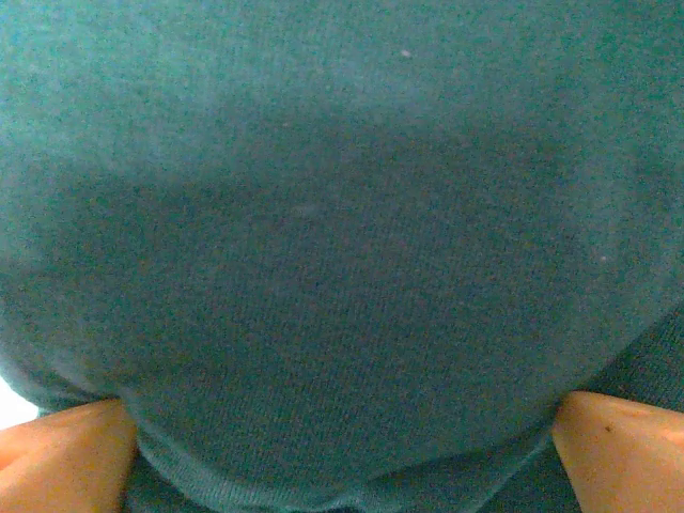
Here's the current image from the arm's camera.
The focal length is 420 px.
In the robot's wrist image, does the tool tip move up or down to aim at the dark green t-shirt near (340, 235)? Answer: Up.
